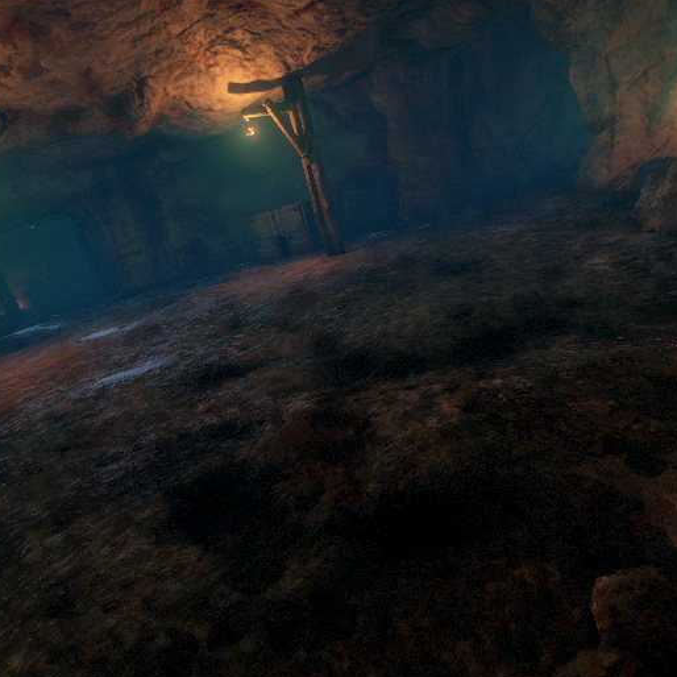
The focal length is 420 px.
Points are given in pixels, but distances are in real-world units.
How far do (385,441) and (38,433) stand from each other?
3.64m

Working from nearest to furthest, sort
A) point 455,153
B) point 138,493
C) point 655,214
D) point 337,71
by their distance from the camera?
point 138,493, point 655,214, point 337,71, point 455,153

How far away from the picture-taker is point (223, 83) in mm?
9887

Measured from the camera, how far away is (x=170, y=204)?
57.5 feet

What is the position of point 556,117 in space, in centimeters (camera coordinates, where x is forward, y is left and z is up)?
(1760, -904, 924)

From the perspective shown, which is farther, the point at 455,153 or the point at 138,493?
the point at 455,153

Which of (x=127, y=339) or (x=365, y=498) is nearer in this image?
(x=365, y=498)

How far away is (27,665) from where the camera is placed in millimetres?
1577

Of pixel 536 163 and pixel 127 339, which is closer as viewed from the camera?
pixel 127 339

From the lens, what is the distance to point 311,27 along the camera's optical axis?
26.9 ft

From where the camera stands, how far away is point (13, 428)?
170 inches

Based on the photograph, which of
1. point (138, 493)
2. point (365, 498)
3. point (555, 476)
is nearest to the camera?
point (555, 476)

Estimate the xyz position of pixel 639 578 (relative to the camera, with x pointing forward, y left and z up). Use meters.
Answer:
(1.15, -0.78, -0.62)

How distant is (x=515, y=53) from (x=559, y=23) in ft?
18.8

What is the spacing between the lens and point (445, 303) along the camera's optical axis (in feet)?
15.8

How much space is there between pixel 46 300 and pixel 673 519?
27.9 m

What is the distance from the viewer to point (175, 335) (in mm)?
7107

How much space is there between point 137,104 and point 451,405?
1072cm

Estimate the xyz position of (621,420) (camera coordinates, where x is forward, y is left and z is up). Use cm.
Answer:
(203, -131, -38)

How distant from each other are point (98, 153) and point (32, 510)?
1511 centimetres

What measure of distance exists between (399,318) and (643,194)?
4.79 metres

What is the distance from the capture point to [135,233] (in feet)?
53.8

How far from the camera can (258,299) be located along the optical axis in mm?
8493
